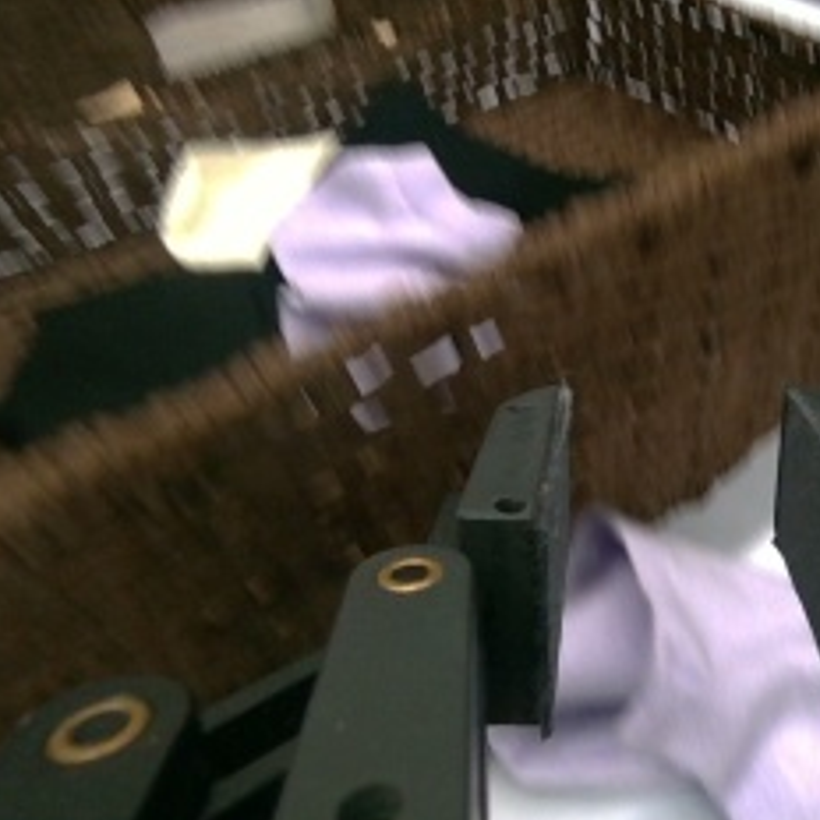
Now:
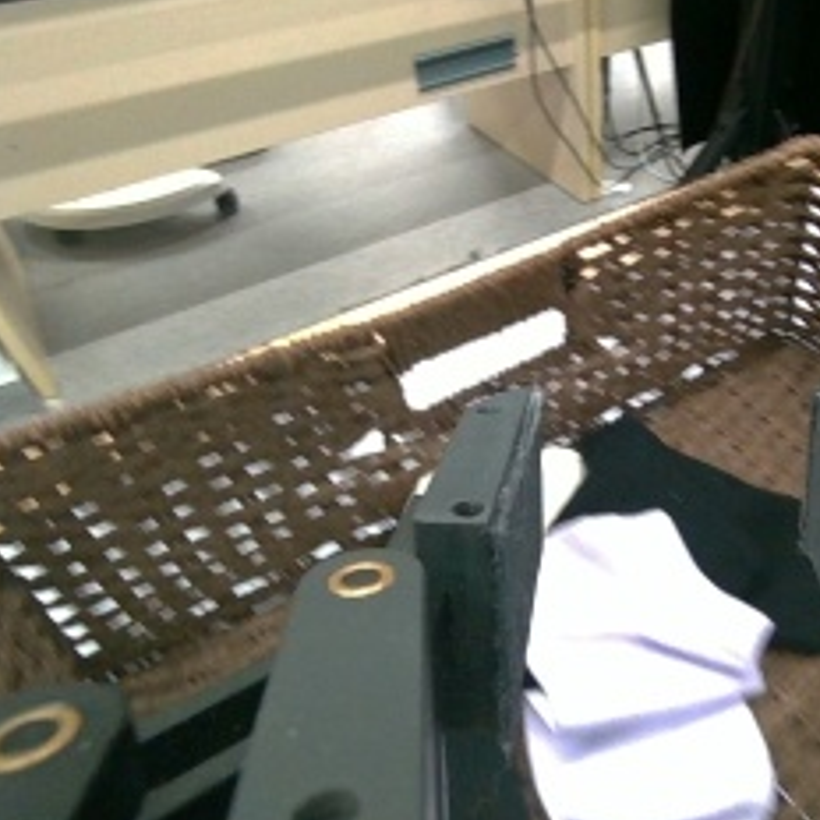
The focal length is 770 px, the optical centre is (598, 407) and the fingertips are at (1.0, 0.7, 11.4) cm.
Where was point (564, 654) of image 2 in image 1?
[326, 270]
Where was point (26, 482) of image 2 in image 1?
out of view
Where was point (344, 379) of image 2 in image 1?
[80, 14]
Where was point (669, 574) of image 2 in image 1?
[429, 197]
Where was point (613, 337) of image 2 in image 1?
[387, 22]
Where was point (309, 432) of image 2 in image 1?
[41, 72]
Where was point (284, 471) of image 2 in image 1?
[22, 116]
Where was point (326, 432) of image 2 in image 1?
[66, 75]
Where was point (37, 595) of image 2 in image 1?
out of view
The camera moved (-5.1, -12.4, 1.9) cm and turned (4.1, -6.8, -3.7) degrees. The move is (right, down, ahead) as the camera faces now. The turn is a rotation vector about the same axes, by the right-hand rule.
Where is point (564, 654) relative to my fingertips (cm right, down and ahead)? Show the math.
Same point in image 1: (326, 270)
Lens distortion: small
Corrected for the turn = (326, 270) rotated by (-4.1, 6.8, 3.7) degrees = (434, 316)
Parallax in y = 316 - 654 = -338 px
Pixels from centre = 316 - 407 = -91 px
Depth = (focal length * move down - pixels from centre * move ahead) / parallax = (770 * (-12.4) - (-91) * 1.9) / (-338) = (-9548 - (-172.9)) / (-338) = -9375.1 / (-338) = 27.7 cm
Right of the camera = (x - centre x) * depth / focal length = (564 - 598) * 27.7 / 770 = -1.2 cm
Down from the camera = (y - centre y) * depth / focal length = (654 - 407) * 27.7 / 770 = 8.9 cm
From the fingertips = (right, down, depth) - fingertips = (-1.2, 8.9, 27.7) - (1.0, 0.7, 11.4) = (-2.2, 8.2, 16.3) cm
Would the fingertips close on that exact spot? no
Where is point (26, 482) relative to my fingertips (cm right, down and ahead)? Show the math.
Same point in image 1: out of view, so can't triangulate
Depth ≈ 24.0 cm
Right of the camera ≈ -18.0 cm
Down from the camera ≈ 2.4 cm
From the fingertips = (right, down, depth) - fingertips = (-18.0, 2.4, 24.0) - (1.0, 0.7, 11.4) = (-19.0, 1.7, 12.6) cm
Would the fingertips close on that exact spot? no
